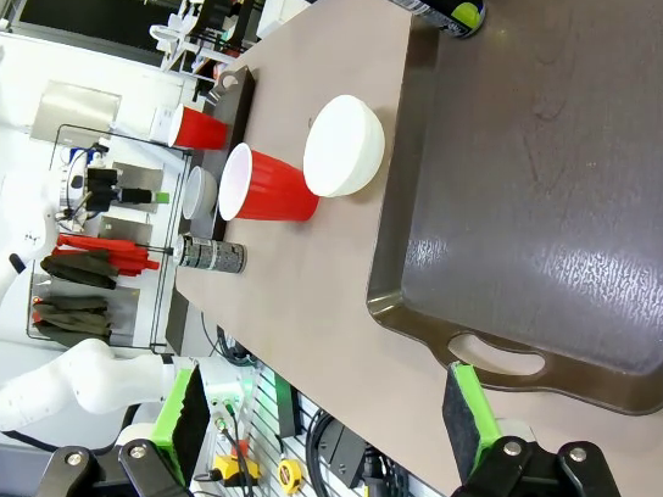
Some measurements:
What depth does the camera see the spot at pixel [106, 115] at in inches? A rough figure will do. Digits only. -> 127
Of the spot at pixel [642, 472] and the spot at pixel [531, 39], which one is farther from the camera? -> spot at pixel [531, 39]
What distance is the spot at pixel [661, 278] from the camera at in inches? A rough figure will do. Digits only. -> 8
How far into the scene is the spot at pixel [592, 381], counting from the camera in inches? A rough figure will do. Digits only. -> 9
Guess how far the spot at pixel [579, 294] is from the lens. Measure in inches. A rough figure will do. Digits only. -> 10
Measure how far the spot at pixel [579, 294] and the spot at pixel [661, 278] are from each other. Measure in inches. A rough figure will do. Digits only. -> 2
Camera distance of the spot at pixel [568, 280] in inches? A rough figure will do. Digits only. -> 11
